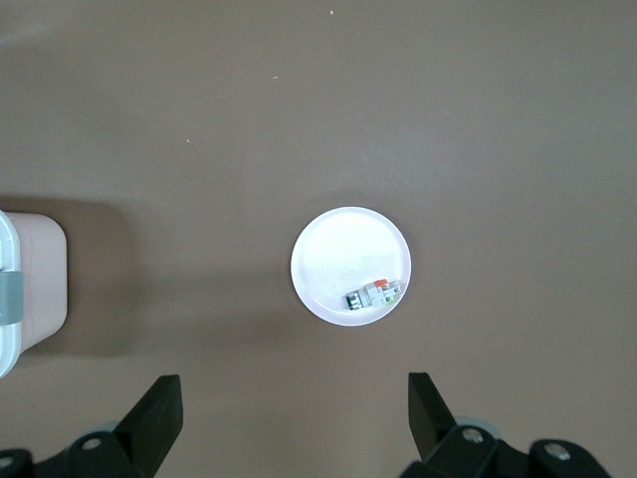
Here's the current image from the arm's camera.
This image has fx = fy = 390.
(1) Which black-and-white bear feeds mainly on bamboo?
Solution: The giant panda feeds mainly on bamboo.
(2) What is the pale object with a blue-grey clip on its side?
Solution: It is a container, only partly in view.
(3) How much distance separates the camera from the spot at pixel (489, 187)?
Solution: The depth is 60 centimeters.
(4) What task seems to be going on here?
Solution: Picking up or placing a small part
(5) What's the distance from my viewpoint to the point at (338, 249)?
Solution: Roughly 60 centimeters from the viewpoint.
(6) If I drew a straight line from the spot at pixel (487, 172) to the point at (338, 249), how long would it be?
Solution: Close to 26 centimeters.
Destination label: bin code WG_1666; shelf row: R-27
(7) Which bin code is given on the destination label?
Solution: The bin code is WG_1666.
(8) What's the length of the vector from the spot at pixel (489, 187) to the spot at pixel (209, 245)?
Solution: ~45 centimeters
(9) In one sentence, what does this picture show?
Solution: Two black gripper fingers are above a plain brownish-grey surface with a small part on a round white dish and a pale container at the left edge.
